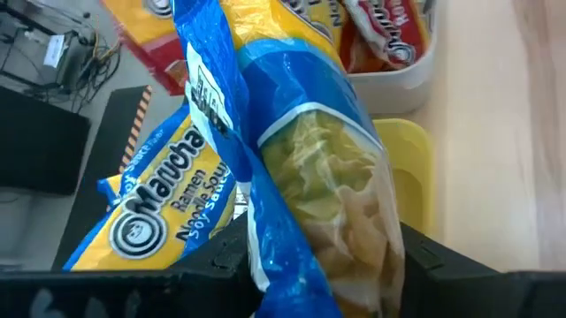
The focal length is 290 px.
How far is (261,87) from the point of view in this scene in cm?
6.9

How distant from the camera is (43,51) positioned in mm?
2532

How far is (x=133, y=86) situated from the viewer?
198.4 centimetres

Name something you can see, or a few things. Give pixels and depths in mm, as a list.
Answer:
- blue Maruchan packet (164, 199): 147 mm

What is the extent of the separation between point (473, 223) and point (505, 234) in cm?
1.6

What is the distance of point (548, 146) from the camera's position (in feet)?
0.525

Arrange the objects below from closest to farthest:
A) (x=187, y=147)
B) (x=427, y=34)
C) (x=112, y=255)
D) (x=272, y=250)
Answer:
(x=272, y=250)
(x=112, y=255)
(x=427, y=34)
(x=187, y=147)

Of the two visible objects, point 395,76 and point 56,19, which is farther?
point 56,19

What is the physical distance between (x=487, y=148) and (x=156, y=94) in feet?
6.392

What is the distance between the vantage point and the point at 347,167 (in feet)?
0.207

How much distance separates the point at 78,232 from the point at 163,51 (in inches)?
84.52

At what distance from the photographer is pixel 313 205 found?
0.200ft

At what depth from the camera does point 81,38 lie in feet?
8.256

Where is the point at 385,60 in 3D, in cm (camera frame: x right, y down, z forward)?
(5.6, -5.7, 16.0)

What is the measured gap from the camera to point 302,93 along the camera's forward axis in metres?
0.066

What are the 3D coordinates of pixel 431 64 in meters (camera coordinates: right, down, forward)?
(0.081, -0.054, 0.158)

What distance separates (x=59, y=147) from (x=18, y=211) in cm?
84.0

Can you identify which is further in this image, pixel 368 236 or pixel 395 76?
pixel 395 76
